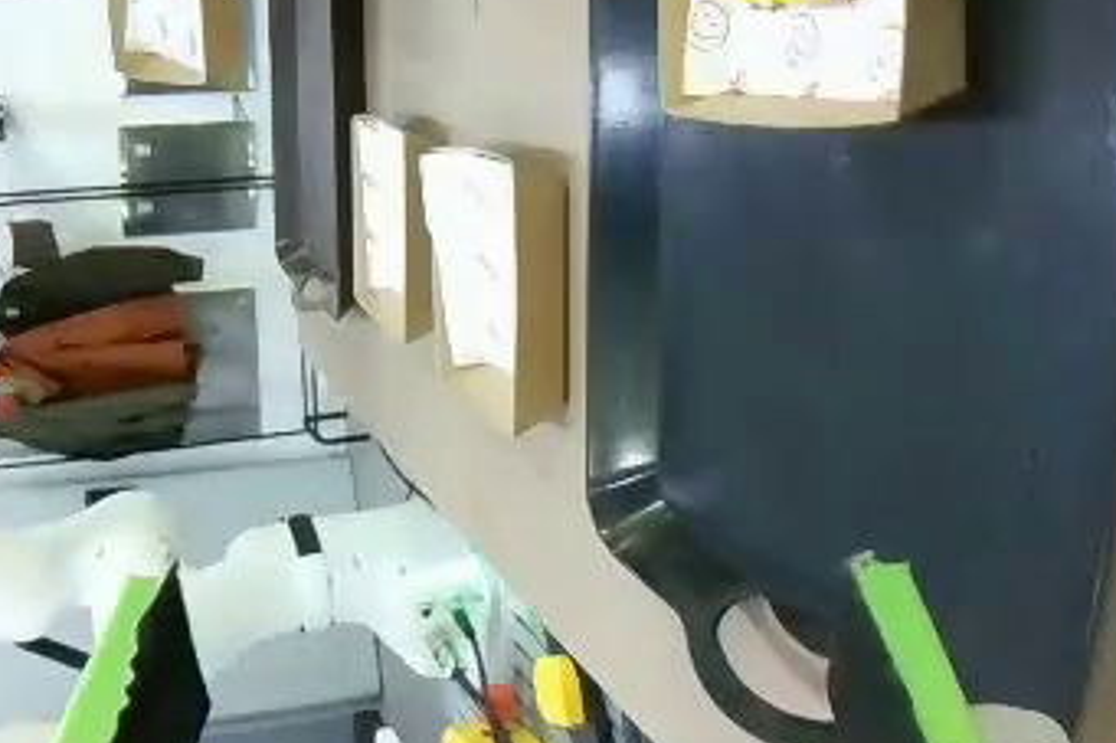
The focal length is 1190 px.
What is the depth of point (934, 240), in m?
0.340
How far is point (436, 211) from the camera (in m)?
0.704
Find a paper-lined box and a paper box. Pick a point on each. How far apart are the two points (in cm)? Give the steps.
Paper-lined box: pixel (394, 253), depth ≈ 84.9 cm
Paper box: pixel (175, 11), depth ≈ 71.5 cm
Offset across the image ≈ 19.8 cm
Depth offset = 84.9 - 71.5 = 13.4 cm
Straight-line distance = sqrt(offset across the image^2 + depth offset^2) = sqrt(19.8^2 + 13.4^2) = 23.9 cm
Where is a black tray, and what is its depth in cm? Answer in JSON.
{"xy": [865, 335], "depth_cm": 37.4}
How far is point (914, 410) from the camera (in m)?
0.353
